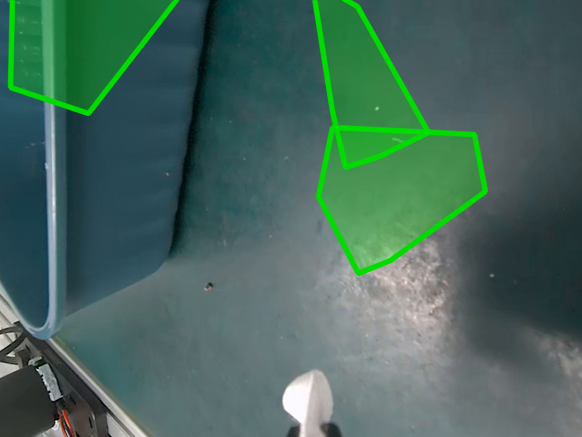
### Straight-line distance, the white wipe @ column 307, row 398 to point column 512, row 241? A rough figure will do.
Approximately 70 mm

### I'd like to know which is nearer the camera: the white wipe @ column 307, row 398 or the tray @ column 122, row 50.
The white wipe

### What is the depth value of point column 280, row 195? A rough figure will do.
Approximately 169 mm

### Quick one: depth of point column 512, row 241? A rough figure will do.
Approximately 114 mm

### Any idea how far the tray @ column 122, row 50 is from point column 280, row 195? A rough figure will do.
Approximately 75 mm

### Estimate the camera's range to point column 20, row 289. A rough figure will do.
Approximately 213 mm

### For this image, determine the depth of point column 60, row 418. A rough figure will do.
Approximately 390 mm

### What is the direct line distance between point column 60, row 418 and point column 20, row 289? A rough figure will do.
Approximately 238 mm

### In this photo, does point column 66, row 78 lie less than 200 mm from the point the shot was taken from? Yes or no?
Yes

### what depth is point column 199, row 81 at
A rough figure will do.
Approximately 188 mm

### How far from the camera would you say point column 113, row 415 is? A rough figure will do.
Approximately 348 mm

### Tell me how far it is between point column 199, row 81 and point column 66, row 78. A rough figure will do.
Approximately 66 mm

